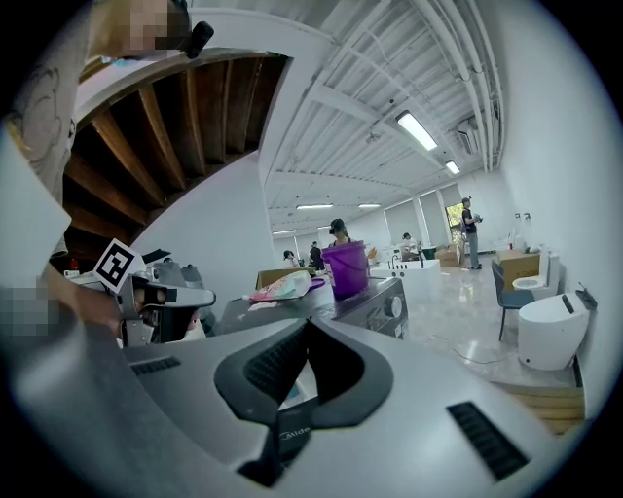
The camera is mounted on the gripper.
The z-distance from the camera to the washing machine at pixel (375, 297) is thirty-eight centimetres.
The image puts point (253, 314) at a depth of forty-three centimetres.
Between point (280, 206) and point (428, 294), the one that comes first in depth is point (428, 294).
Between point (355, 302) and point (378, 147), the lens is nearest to point (355, 302).
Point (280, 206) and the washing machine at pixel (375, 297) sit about four hundred four centimetres from each other.
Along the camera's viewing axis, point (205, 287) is one hundred thirty-two centimetres out.
